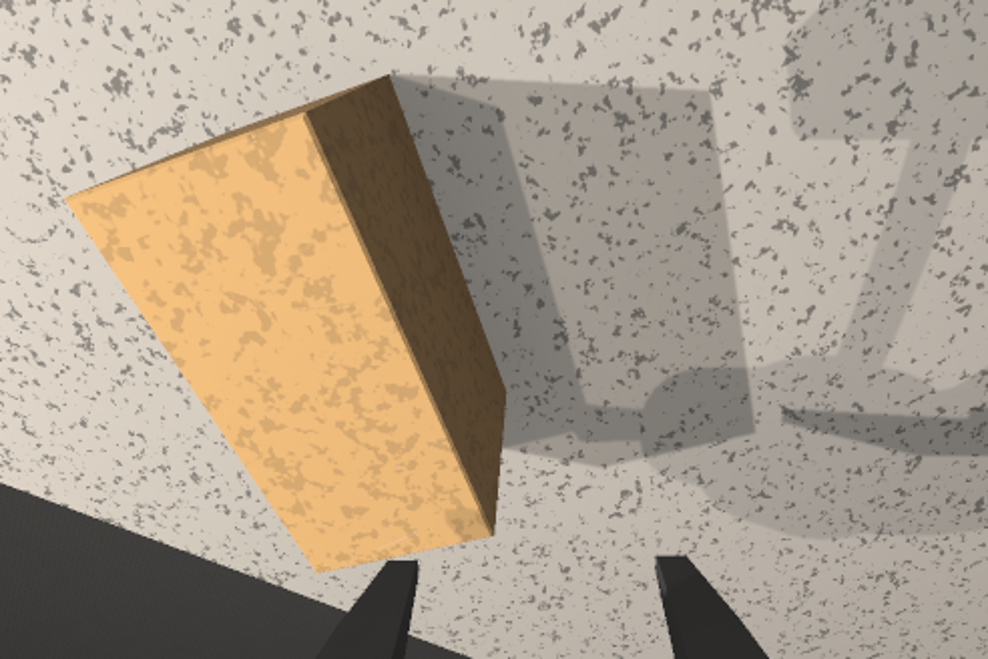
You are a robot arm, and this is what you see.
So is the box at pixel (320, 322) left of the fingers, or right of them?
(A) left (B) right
(A) left
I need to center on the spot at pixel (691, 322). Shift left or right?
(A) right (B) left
(A) right
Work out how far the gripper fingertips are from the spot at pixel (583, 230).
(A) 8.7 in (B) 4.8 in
(B) 4.8 in
